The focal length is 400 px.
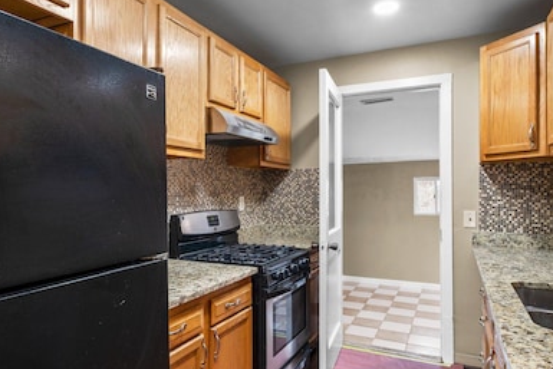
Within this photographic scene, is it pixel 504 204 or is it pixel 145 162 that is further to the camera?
pixel 504 204

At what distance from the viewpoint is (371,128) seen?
5.10m

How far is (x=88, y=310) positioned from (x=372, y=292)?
4.62 metres

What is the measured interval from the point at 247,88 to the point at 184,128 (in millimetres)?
834

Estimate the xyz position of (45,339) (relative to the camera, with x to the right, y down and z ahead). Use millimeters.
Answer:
(-444, 297, 717)

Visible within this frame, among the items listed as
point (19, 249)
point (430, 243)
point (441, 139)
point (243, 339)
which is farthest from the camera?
point (430, 243)

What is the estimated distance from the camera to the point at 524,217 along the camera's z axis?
9.31 feet

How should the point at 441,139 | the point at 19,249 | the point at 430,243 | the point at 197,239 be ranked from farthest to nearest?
the point at 430,243
the point at 441,139
the point at 197,239
the point at 19,249

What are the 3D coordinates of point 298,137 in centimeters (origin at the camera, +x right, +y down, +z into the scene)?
(17, -40, 350)

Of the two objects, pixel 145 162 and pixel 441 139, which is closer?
pixel 145 162

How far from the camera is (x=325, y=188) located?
250 centimetres

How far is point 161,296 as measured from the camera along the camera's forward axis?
3.37 ft

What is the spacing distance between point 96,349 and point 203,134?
5.01ft

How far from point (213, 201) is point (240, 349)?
1188 mm

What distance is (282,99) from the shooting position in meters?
3.31

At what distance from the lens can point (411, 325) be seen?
3.86 m

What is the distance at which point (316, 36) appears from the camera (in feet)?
9.57

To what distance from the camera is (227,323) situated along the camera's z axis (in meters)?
1.86

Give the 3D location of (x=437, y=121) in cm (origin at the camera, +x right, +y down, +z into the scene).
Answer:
(181, -72, 483)

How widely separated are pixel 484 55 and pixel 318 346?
2.21m

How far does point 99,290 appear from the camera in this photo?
2.75ft

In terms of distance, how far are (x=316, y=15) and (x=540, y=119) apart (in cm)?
140

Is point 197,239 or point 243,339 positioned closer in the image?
point 243,339
